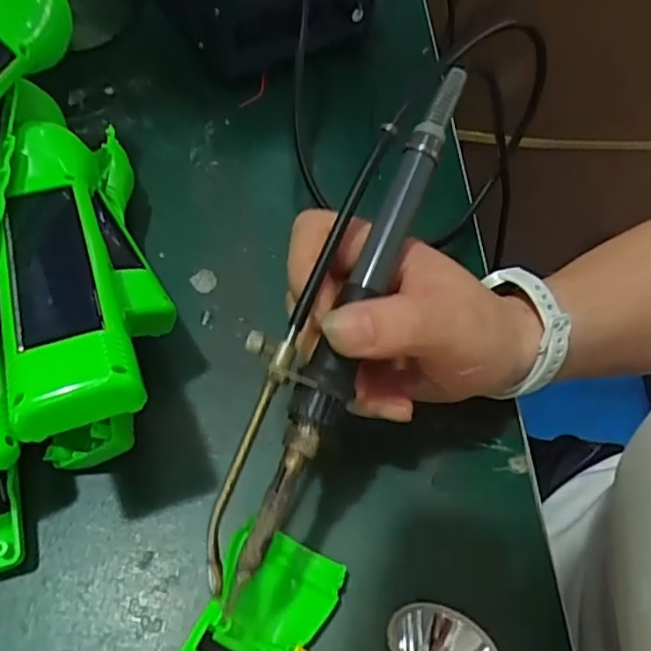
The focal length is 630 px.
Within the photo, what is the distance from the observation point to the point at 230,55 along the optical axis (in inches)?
15.83

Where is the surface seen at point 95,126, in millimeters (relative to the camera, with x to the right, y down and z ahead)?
(-143, -124, 392)

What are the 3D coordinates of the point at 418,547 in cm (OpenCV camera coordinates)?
(4.2, 10.1, 28.7)

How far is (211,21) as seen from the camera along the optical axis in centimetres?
38.4

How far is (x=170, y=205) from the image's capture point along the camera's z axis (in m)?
0.364

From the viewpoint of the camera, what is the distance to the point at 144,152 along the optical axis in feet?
1.262

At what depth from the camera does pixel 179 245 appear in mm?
348

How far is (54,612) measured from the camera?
256 millimetres

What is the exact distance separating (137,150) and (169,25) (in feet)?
0.393

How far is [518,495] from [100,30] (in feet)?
1.259

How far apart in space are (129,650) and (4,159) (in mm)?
207

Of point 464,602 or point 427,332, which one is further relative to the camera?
point 464,602

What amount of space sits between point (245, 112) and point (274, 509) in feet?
0.900

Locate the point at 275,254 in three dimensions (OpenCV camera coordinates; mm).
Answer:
(-28, -40, 353)

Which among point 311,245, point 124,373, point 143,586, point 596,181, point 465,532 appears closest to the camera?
point 124,373

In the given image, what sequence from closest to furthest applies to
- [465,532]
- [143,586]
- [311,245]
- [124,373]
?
[124,373]
[311,245]
[143,586]
[465,532]

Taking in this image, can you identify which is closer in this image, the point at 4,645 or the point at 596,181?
the point at 4,645

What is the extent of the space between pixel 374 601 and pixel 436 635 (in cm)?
4.3

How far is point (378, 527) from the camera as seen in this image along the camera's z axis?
28.9 centimetres

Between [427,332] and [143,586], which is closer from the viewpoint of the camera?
[427,332]

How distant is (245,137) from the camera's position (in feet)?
1.290

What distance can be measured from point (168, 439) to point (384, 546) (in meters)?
0.111

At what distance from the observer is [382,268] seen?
0.242 metres
